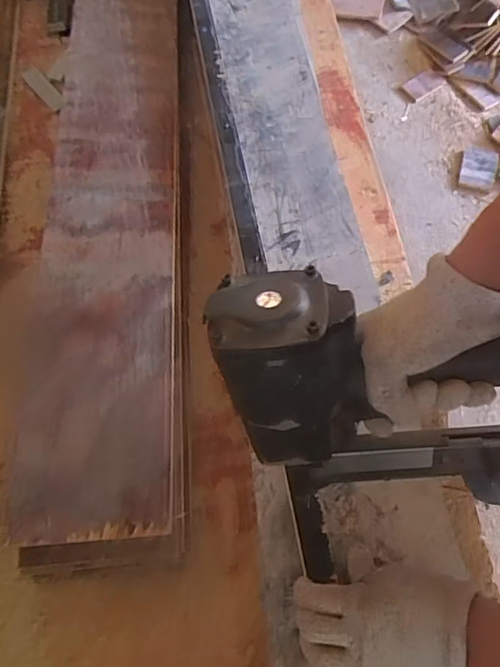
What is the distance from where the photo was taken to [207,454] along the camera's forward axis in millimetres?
588

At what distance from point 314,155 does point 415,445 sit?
41.1 cm

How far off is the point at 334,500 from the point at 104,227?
409 millimetres

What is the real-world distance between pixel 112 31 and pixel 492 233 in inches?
27.33

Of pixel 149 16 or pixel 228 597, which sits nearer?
pixel 228 597

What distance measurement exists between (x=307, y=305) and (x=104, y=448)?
29.8 centimetres

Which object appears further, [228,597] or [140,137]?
[140,137]

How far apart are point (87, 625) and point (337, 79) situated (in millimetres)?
827

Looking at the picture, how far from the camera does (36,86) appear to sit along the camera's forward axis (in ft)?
2.67

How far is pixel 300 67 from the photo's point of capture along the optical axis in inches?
28.78

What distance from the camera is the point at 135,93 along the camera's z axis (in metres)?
0.72

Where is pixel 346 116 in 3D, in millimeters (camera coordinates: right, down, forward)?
(156, -347, 796)

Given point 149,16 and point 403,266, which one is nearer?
point 403,266

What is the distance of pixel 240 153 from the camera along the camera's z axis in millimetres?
662

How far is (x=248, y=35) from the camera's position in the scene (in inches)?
29.49

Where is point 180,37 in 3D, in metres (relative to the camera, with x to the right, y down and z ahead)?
(-0.106, -0.466, 0.814)

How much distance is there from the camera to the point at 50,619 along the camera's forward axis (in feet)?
1.73

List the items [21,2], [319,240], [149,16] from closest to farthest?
[319,240]
[149,16]
[21,2]

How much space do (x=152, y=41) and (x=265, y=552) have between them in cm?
71.3

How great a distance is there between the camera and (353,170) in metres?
0.75

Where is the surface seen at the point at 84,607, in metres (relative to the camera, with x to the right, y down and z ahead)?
(-0.164, 0.276, 0.532)

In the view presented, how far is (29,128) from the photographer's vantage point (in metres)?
0.78

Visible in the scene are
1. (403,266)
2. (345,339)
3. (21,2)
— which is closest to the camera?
(345,339)
